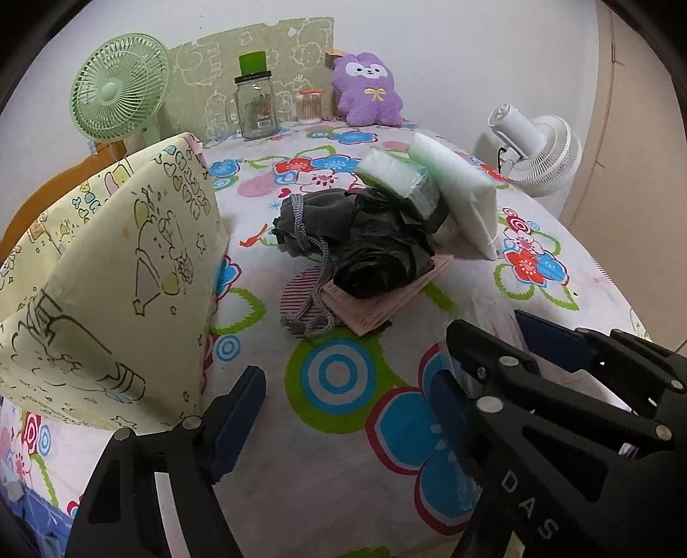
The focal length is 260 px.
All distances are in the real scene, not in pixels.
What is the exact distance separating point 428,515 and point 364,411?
0.058 metres

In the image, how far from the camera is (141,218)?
77mm

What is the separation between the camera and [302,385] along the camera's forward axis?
0.403 ft

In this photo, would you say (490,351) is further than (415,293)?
No

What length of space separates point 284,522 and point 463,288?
16.5cm

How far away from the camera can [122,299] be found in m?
0.064

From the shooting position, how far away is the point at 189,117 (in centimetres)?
43.9

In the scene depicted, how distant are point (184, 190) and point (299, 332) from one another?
104mm

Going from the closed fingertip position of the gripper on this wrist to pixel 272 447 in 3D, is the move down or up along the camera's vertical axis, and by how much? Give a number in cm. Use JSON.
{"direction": "down", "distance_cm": 3.1}

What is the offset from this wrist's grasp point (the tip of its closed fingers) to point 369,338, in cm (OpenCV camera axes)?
(1.2, -1.4, 0.8)

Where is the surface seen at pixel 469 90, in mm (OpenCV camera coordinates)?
(356, -606, 520)

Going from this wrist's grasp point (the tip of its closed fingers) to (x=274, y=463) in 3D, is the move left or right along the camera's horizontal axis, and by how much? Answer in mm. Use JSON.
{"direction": "left", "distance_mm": 31}

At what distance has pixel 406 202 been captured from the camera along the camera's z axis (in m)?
0.140

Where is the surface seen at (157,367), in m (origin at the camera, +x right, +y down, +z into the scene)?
(-0.072, 0.026, 0.080)

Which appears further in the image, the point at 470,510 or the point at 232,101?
the point at 232,101

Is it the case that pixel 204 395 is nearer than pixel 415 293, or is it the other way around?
pixel 204 395

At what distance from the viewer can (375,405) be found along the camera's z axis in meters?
0.115

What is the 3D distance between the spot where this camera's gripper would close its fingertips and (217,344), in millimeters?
75

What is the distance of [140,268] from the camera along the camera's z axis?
0.076 metres

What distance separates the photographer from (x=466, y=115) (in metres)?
0.585

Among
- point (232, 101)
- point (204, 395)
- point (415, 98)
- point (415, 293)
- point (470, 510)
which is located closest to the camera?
point (470, 510)

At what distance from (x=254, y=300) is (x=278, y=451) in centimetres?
9.3

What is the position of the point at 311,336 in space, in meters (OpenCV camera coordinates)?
(-0.019, 0.019, 0.140)

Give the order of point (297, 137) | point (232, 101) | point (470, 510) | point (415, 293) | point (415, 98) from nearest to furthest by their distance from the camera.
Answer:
point (470, 510), point (415, 293), point (297, 137), point (232, 101), point (415, 98)

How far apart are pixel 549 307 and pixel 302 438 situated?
179 mm

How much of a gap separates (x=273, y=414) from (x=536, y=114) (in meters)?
1.108

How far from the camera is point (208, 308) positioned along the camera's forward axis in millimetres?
143
